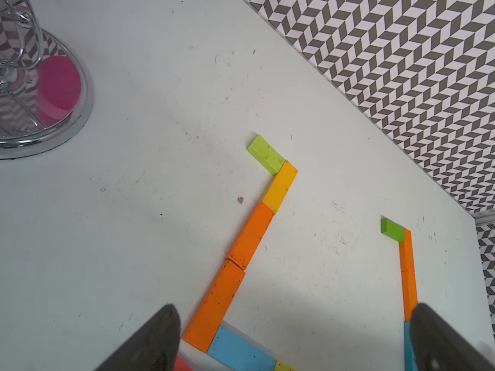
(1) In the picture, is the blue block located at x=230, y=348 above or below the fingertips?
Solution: The blue block located at x=230, y=348 appears below the fingertips in the picture.
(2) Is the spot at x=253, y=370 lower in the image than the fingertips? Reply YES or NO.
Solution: YES.
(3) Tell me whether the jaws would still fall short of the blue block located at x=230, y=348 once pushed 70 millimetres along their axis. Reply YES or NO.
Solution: YES
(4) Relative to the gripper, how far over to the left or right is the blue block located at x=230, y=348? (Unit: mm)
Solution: Approximately 61 millimetres to the left.
